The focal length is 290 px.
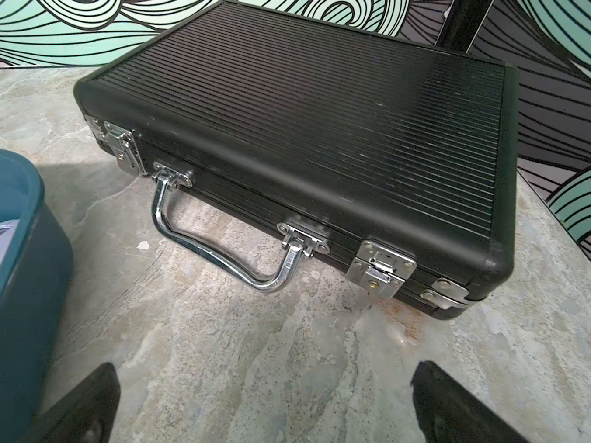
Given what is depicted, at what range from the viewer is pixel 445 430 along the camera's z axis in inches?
3.46

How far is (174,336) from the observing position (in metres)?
0.17

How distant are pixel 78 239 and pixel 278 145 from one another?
0.16 meters

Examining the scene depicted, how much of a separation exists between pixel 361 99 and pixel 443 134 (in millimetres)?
61

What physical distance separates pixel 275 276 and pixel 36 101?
319 millimetres

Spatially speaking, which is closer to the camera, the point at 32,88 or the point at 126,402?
the point at 126,402

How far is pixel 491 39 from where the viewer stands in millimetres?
383

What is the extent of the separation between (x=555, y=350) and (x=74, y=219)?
33.2cm

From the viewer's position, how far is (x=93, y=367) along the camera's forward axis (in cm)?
15.2

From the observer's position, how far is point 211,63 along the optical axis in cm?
23.4

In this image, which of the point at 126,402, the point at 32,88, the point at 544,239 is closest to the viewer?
the point at 126,402

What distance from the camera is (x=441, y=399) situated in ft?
0.29

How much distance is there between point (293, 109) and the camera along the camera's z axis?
0.21 m

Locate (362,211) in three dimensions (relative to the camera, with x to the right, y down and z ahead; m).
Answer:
(0.034, -0.005, 0.165)

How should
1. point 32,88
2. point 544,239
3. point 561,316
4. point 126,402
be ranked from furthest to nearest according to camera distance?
point 32,88, point 544,239, point 561,316, point 126,402

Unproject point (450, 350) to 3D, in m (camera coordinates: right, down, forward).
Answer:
(0.090, 0.071, 0.193)

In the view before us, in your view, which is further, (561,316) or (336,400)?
(561,316)

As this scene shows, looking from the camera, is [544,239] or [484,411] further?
[544,239]

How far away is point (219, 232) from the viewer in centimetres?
21.5

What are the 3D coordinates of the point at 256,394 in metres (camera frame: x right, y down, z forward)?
(-0.022, 0.087, 0.160)

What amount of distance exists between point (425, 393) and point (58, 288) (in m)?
0.19

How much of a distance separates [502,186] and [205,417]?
7.94 inches

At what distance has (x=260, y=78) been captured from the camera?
23.1cm
